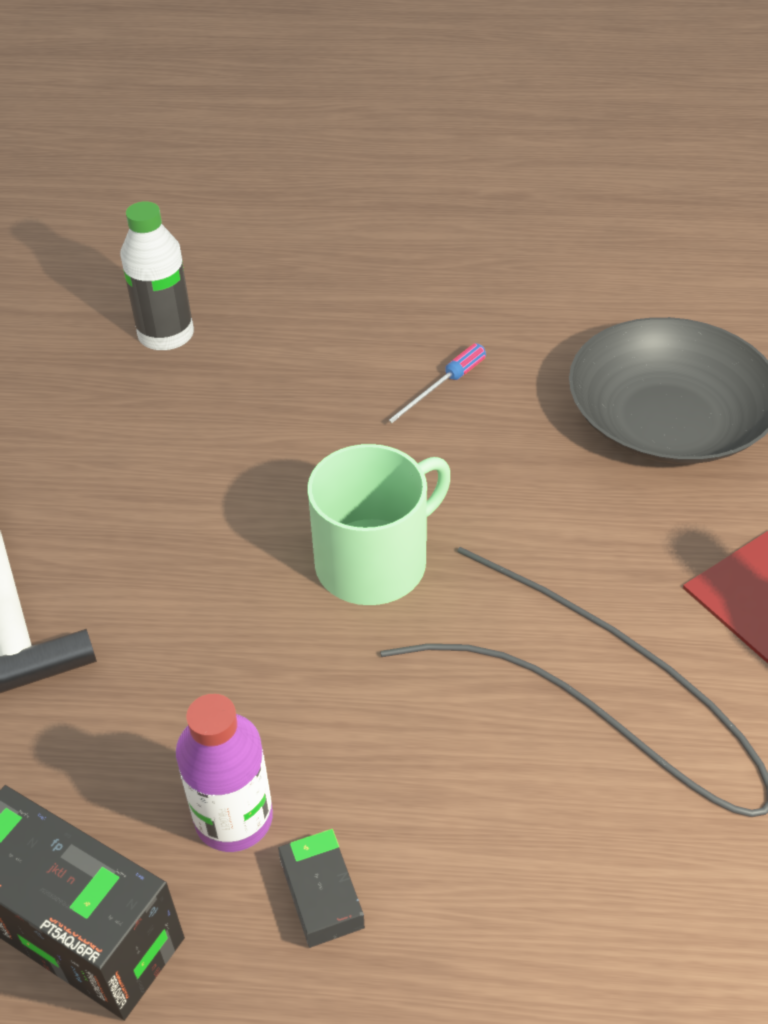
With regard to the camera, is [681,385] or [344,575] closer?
[344,575]

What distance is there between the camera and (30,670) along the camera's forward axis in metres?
0.920

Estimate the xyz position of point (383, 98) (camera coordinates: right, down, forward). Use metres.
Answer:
(-0.001, -0.496, 1.497)

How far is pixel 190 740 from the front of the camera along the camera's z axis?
2.545ft

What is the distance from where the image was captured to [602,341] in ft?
3.726

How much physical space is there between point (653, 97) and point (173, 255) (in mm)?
677

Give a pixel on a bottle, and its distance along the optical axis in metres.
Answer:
[155, 280], 1.133 metres

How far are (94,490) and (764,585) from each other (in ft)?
1.838

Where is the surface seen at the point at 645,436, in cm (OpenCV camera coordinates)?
(23.0, -6.6, 109.6)

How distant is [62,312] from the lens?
1234mm

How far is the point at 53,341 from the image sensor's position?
120.5 centimetres

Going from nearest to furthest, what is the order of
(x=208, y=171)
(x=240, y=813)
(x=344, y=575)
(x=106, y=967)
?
(x=106, y=967) < (x=240, y=813) < (x=344, y=575) < (x=208, y=171)

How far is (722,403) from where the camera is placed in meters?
1.121

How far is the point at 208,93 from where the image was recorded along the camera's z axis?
1512 millimetres

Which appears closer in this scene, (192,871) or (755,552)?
(192,871)

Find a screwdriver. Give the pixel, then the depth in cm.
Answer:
[452, 372], 114.5 cm

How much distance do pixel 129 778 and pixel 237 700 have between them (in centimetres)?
9.6

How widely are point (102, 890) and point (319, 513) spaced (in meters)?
0.316

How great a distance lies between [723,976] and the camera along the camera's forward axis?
77.9 centimetres
